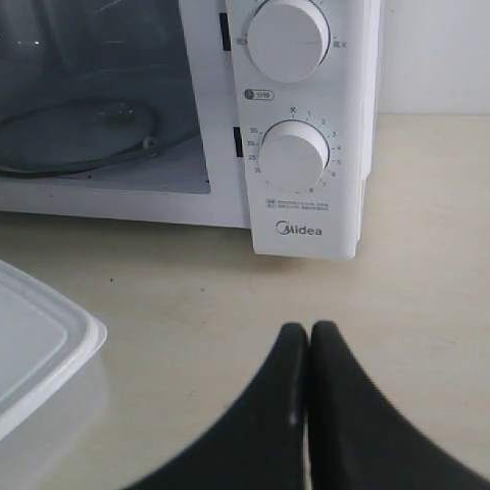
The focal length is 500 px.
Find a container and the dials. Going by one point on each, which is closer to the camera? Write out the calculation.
Container: pixel (29, 357), depth ≈ 27.6 cm
Dials: pixel (295, 153), depth ≈ 31.9 cm
Comparison: 27.6 < 31.9
Closer: container
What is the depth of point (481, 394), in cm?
30.9
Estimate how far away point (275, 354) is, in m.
0.098
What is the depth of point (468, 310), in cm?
36.6
